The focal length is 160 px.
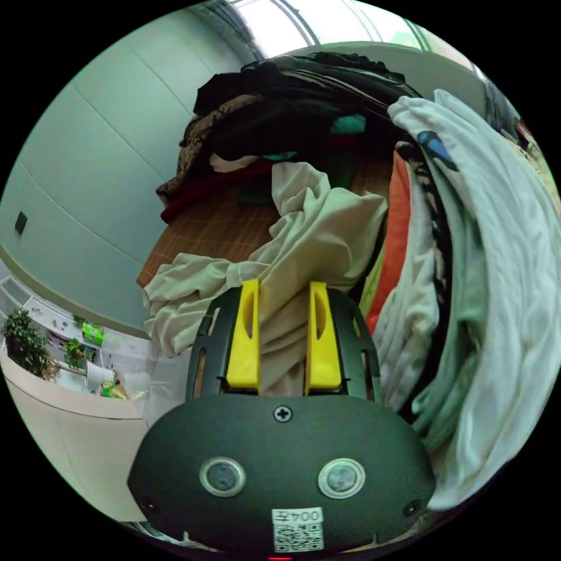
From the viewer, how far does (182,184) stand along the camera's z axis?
0.382 m
